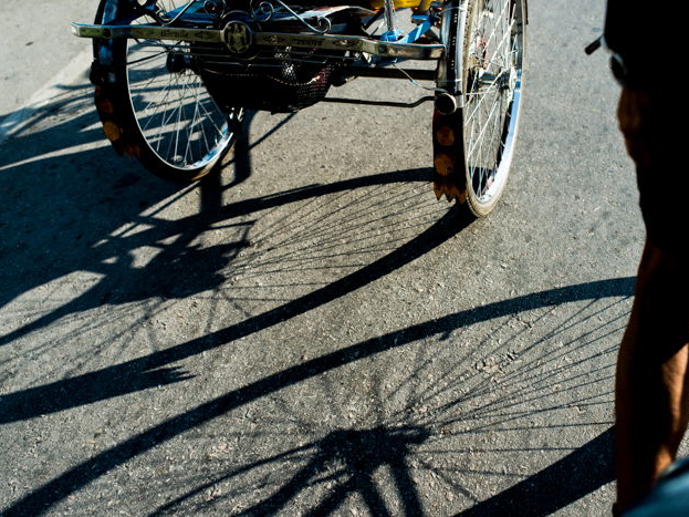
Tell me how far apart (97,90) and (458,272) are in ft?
6.04

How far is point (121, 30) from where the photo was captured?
2.68 meters

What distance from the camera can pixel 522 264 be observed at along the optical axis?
298 cm

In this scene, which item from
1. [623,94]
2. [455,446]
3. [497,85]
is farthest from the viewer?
[497,85]

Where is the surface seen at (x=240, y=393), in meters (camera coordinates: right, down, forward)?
(-0.40, 0.52, 2.54)

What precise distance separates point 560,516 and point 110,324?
77.2 inches

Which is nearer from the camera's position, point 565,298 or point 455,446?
point 455,446

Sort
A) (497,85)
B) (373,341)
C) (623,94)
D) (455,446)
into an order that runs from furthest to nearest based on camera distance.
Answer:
(497,85), (373,341), (455,446), (623,94)

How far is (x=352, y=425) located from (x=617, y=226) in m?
1.66

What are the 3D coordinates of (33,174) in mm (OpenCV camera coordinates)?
(-1801, -487, 3832)

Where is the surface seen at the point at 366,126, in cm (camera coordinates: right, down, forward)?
(13, -80, 397)

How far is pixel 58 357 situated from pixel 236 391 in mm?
809

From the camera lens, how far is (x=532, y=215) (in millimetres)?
3239

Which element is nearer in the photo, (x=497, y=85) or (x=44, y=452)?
(x=44, y=452)

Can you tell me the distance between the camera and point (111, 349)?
9.08 feet

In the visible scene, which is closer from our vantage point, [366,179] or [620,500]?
[620,500]

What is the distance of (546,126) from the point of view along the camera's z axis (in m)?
3.81

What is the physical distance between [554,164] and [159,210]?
213 centimetres

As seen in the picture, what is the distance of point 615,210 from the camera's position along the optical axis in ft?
10.5

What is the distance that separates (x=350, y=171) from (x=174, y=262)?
1093 millimetres

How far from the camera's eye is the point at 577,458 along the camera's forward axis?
2200mm

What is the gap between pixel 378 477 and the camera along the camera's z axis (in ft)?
7.23

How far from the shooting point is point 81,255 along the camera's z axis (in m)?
3.24
